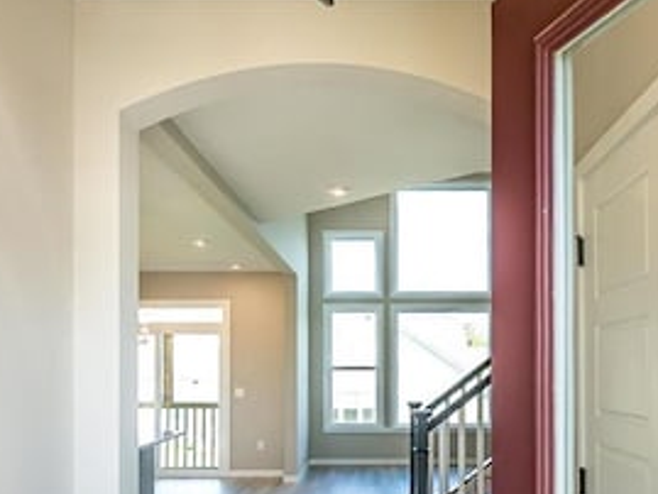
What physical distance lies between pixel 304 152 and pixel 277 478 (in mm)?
5211

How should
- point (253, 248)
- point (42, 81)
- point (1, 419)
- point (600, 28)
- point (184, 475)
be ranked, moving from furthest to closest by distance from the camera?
1. point (184, 475)
2. point (253, 248)
3. point (42, 81)
4. point (1, 419)
5. point (600, 28)

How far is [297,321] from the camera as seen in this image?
902 centimetres

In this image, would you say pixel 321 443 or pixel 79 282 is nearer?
pixel 79 282

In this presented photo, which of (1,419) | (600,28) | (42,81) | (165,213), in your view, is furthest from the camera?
(165,213)

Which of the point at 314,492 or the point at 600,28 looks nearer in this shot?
the point at 600,28

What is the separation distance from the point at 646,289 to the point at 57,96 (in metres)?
1.88

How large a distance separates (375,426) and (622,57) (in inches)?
333

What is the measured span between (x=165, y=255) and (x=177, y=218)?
6.29 feet

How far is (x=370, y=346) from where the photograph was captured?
9.70 meters

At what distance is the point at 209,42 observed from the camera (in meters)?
2.52

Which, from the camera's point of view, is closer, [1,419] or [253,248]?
[1,419]

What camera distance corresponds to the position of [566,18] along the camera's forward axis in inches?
49.3

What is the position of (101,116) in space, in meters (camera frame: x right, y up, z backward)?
(-0.77, 0.42, -2.48)

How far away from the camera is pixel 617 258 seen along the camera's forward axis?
1774 mm

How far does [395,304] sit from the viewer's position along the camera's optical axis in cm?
968

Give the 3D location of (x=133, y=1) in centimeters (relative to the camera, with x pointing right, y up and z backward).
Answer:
(-66, 81, -254)

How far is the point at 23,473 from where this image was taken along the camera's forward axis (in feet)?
6.47

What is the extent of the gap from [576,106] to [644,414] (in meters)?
0.83

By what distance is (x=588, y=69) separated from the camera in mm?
1392

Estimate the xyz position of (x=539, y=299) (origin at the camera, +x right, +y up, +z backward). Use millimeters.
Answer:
(388, -101, -1261)

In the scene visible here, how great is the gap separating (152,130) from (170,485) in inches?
238

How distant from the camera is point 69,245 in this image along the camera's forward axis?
7.80ft
